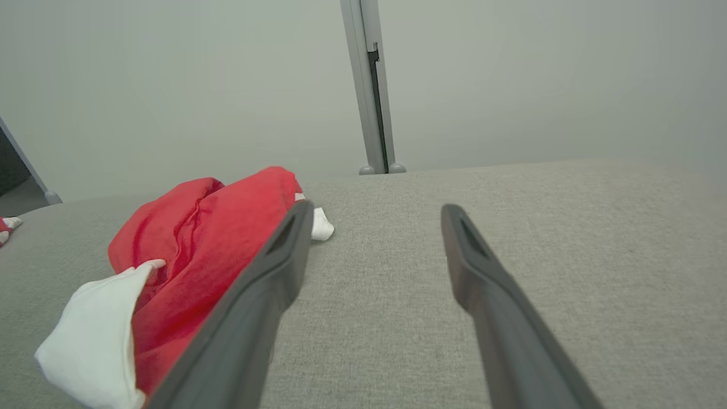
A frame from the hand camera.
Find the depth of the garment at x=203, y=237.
I'd say 240 millimeters.

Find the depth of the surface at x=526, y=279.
I'd say 238 millimeters.

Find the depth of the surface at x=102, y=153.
I'd say 865 millimeters.

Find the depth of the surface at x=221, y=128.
I'd say 765 millimeters.

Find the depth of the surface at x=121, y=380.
I'd say 167 millimeters.

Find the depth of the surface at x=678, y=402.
I'd say 156 millimeters.

